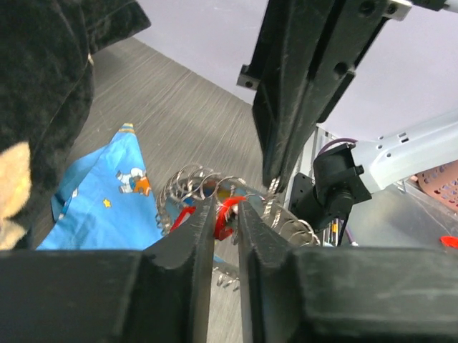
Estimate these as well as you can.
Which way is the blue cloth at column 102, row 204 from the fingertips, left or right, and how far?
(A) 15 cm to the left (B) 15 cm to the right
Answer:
(A) 15 cm to the left
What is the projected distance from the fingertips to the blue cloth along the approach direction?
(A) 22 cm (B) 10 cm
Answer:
(B) 10 cm
